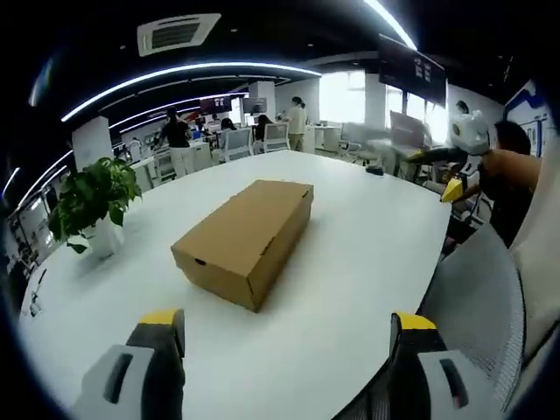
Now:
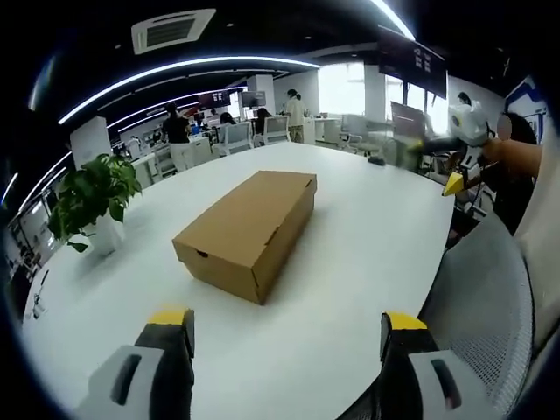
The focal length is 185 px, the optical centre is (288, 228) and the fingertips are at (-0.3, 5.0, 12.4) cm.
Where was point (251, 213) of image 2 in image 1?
[248, 223]
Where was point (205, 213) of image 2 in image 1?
[203, 221]
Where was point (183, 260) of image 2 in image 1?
[181, 266]
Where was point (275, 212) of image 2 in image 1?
[271, 221]
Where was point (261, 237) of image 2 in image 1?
[257, 247]
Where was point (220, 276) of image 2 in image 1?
[217, 283]
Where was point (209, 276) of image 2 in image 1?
[206, 283]
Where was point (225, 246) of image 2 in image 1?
[222, 254]
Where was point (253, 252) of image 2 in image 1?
[249, 261]
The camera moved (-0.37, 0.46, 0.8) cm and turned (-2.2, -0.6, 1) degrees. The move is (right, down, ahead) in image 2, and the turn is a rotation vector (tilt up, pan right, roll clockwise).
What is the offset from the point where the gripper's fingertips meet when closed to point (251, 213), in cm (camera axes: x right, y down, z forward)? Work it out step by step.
In image 1: (248, 223)
Lens distortion: small
Without the rotation = (248, 223) rotated by (2.2, 0.6, -1) degrees = (250, 217)
Disparity in y = 217 - 213 = 4 px, too small to triangulate
Depth by eye ~ 29.5 cm
Right of the camera ~ -6.1 cm
Down from the camera ~ -2.5 cm
From the fingertips = (right, down, depth) - fingertips = (-6.1, -2.5, 29.5) - (-0.3, 5.0, 12.4) = (-5.8, -7.5, 17.1) cm
Would the fingertips close on that exact spot? no
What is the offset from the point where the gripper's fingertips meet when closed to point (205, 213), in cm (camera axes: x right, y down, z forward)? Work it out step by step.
In image 1: (203, 221)
Lens distortion: small
Without the rotation = (203, 221) rotated by (2.2, 0.6, -1) degrees = (205, 215)
Disparity in y = 215 - 213 = 2 px, too small to triangulate
Depth by eye ~ 30.3 cm
Right of the camera ~ -14.8 cm
Down from the camera ~ -2.6 cm
From the fingertips = (right, down, depth) - fingertips = (-14.8, -2.6, 30.3) - (-0.3, 5.0, 12.4) = (-14.5, -7.6, 17.9) cm
Would the fingertips close on that exact spot? no
